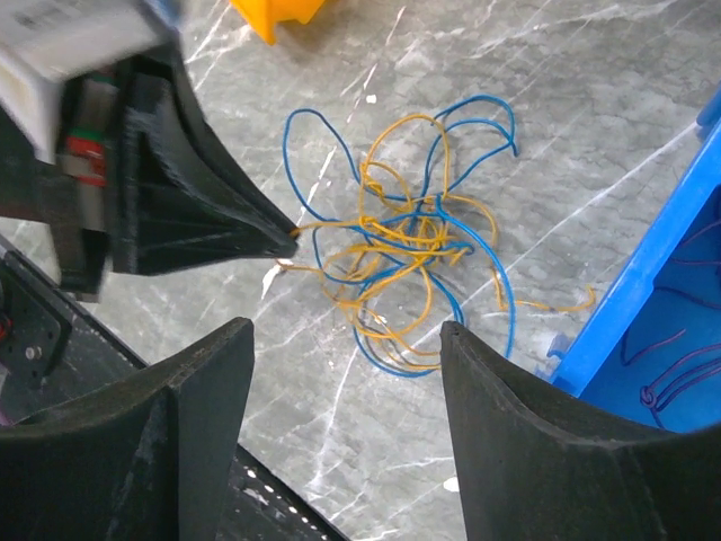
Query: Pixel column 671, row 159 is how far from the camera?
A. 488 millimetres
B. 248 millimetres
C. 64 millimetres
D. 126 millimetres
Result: B. 248 millimetres
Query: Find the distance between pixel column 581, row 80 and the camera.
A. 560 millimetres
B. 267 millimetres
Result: B. 267 millimetres
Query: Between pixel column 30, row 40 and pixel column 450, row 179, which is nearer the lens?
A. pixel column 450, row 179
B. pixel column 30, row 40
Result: B. pixel column 30, row 40
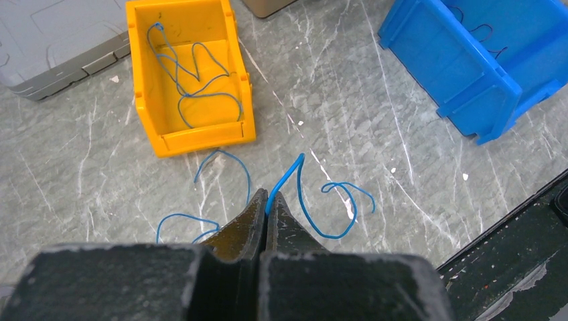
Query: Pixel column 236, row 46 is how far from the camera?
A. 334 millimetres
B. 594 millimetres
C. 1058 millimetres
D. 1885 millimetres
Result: A. 334 millimetres
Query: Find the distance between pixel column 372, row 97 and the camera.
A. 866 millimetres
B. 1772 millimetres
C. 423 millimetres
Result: C. 423 millimetres
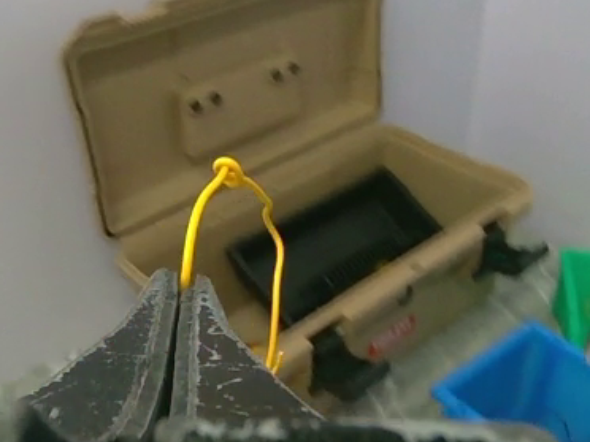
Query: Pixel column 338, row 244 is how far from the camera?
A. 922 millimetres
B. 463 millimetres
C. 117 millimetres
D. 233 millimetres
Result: A. 922 millimetres
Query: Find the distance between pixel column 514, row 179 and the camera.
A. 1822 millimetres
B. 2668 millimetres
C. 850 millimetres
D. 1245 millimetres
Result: C. 850 millimetres
